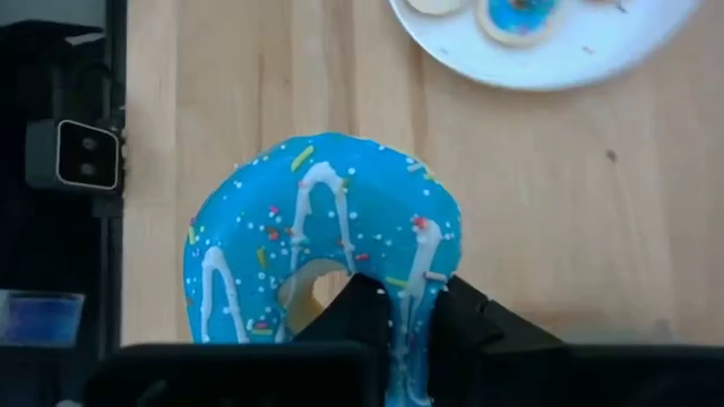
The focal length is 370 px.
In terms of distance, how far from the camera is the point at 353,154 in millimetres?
86

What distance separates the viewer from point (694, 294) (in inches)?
8.37

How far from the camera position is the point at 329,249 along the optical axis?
8.7 centimetres

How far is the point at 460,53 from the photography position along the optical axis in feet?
0.797

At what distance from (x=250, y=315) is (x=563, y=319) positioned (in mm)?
205

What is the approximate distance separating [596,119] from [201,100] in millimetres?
277

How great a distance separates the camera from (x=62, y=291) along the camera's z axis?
11.05 inches

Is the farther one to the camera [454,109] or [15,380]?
[15,380]

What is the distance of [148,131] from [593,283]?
1.082 feet

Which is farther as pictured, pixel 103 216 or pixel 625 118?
pixel 103 216

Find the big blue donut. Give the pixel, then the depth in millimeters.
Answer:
(322, 242), 87 millimeters

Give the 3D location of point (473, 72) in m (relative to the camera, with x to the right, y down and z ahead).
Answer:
(0.067, -0.083, 0.226)

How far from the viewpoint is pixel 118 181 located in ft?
0.884

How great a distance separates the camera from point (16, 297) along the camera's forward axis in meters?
0.286

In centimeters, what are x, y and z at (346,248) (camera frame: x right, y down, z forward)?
(-0.4, 1.0, 8.5)

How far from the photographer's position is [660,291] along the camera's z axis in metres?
0.216

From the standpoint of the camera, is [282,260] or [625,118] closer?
[282,260]

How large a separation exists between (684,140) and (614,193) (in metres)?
0.053

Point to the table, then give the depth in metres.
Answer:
(227, 68), 0.275 metres
